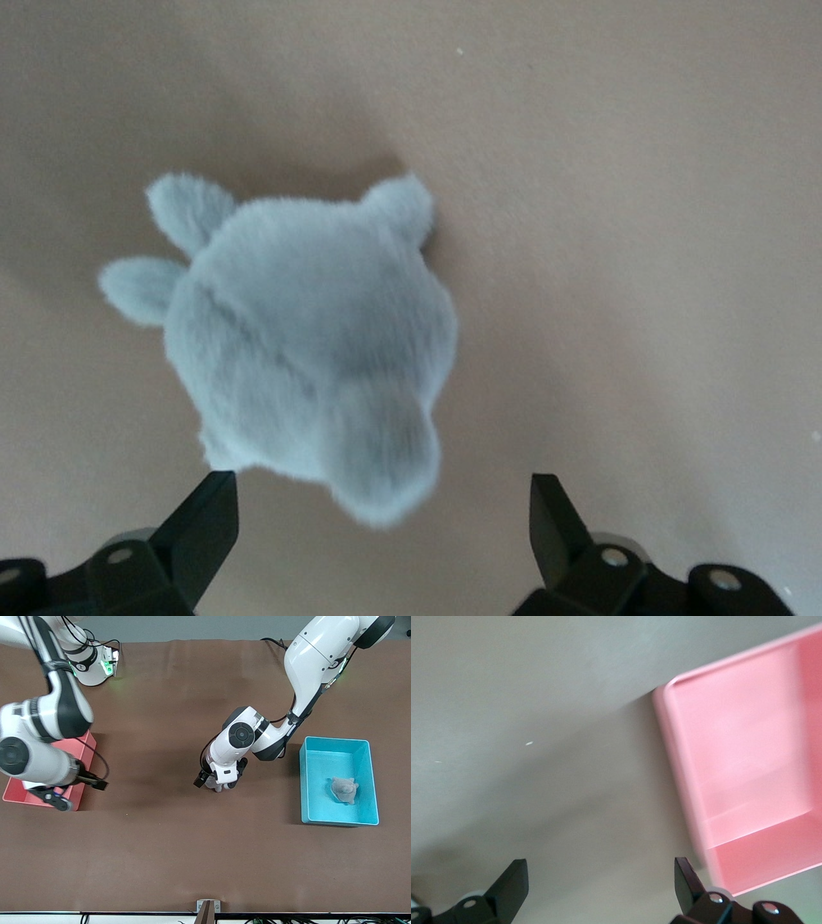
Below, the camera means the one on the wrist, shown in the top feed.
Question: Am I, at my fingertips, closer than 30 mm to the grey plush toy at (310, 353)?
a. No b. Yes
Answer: a. No

